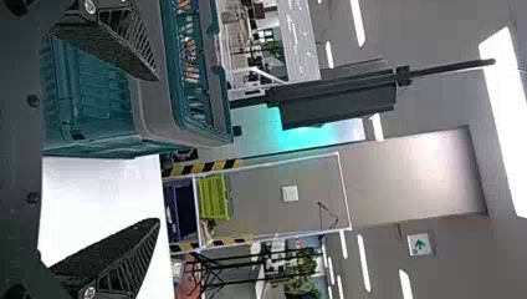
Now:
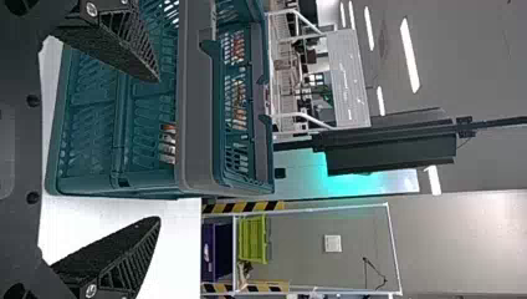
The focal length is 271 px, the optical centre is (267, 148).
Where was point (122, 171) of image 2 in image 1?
[73, 122]
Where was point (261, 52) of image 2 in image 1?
[208, 0]
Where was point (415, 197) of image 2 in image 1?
[362, 144]
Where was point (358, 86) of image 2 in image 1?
[308, 39]
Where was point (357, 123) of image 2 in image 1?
[308, 77]
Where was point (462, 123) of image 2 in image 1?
[401, 73]
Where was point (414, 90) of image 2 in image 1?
[360, 43]
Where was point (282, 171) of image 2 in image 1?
[238, 128]
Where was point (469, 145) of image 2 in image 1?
[406, 92]
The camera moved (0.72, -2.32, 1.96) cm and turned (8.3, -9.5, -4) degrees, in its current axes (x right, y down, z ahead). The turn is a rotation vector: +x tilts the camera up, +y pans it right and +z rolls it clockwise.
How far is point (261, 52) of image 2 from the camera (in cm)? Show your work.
Match in image 1: (208, 0)
Lens distortion: small
Corrected for the turn = (208, 0) rotated by (-8.3, 9.5, 4) degrees = (264, 48)
Parallax in y = 48 - 52 = -4 px, too small to triangulate
Depth by eye ≈ 65.1 cm
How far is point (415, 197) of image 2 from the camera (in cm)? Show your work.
Match in image 1: (362, 144)
Lens distortion: small
Corrected for the turn = (362, 144) rotated by (-8.3, 9.5, 4) degrees = (416, 194)
Parallax in y = 194 - 197 = -3 px, too small to triangulate
Depth by eye ≈ 205.7 cm
